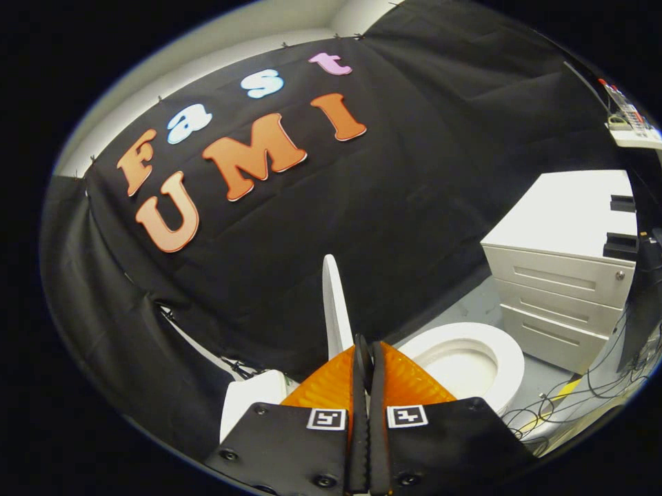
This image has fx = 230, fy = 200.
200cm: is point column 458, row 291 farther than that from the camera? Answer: No.
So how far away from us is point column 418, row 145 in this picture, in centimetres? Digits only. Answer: 96
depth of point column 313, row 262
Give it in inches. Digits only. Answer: 39
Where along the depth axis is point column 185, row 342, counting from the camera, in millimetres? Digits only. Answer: 886
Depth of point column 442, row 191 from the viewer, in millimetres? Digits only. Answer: 1025
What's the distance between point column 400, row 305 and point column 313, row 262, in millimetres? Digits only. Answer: 550
